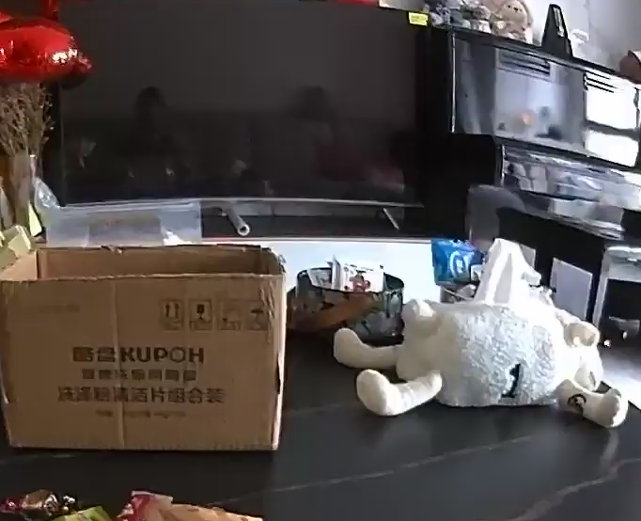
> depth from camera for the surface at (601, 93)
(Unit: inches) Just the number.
81.9
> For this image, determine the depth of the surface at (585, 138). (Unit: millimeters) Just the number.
2108
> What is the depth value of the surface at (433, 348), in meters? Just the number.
0.599
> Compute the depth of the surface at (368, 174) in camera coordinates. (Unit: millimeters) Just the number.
2059
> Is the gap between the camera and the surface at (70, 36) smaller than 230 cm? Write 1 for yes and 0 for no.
1
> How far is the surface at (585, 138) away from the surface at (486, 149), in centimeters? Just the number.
67.9
